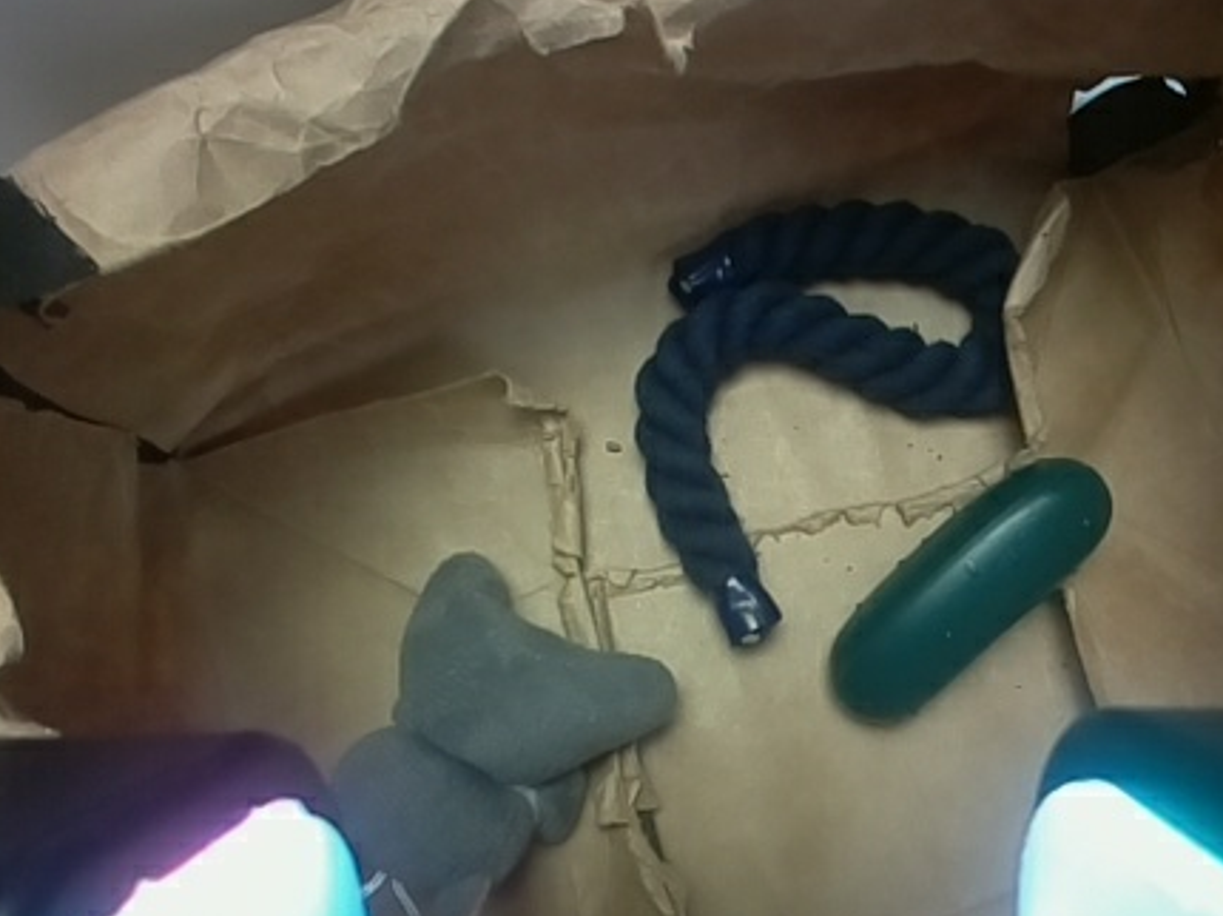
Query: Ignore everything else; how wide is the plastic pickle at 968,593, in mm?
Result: 25 mm
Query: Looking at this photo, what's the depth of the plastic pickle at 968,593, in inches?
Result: 7.6 in
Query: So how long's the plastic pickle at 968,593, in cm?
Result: 7.2 cm
